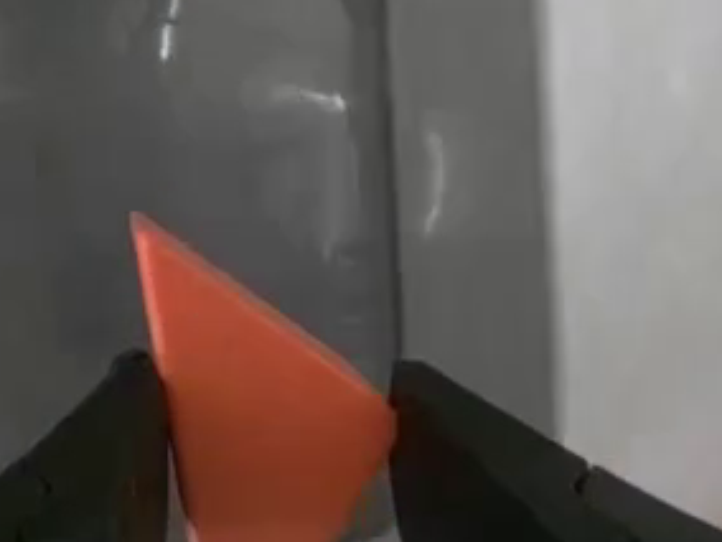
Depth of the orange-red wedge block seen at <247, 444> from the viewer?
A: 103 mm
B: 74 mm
A
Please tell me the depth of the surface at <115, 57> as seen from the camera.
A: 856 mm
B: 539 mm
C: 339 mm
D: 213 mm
D
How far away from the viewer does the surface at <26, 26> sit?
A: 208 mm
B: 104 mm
A
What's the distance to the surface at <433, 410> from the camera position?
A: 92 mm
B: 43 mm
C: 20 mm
A
